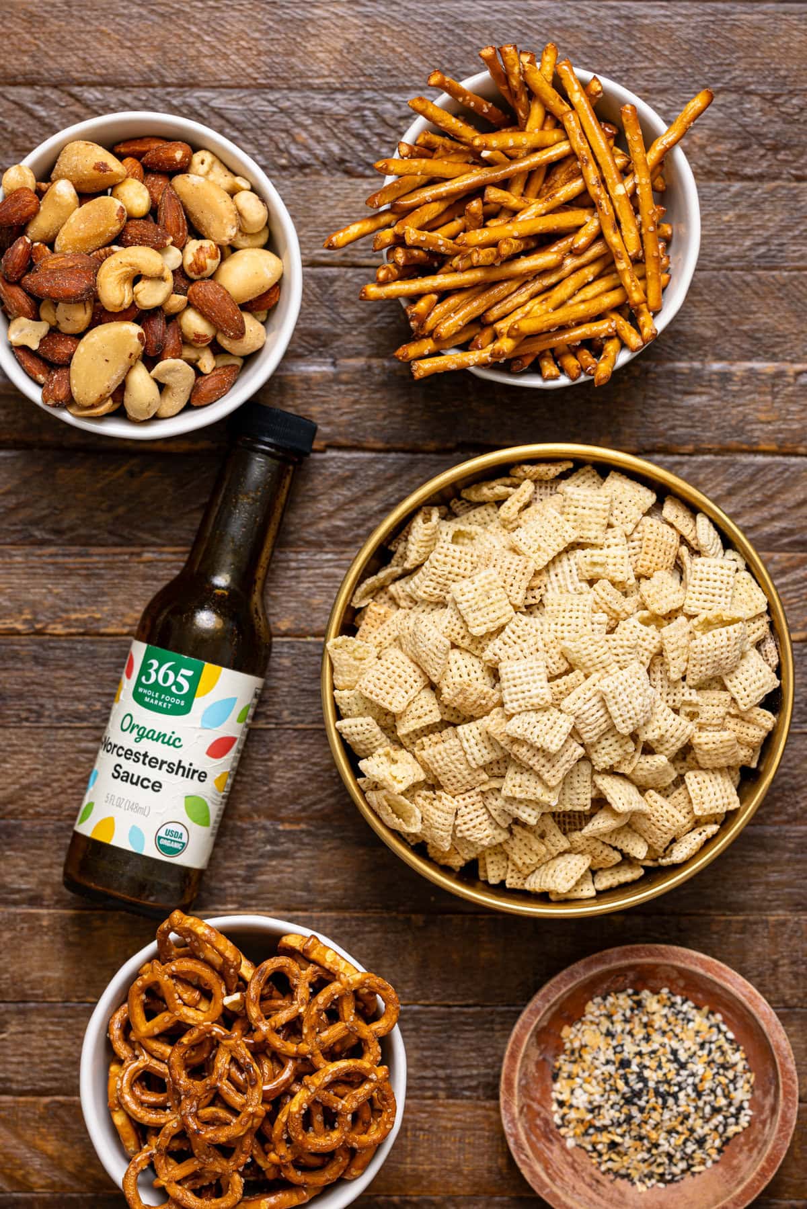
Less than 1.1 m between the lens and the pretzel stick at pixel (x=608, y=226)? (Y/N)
Y
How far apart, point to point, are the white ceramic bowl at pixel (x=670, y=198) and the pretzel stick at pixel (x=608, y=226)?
Roughly 0.037 m
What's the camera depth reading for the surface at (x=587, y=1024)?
Roughly 0.598 m
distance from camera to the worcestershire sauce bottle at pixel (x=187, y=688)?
Roughly 0.549 m
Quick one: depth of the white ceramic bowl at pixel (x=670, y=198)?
Roughly 0.562 m
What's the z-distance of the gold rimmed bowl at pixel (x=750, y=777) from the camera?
Roughly 0.564 m
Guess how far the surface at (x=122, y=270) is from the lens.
Roughly 0.528 m
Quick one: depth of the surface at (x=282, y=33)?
Roughly 0.589 m
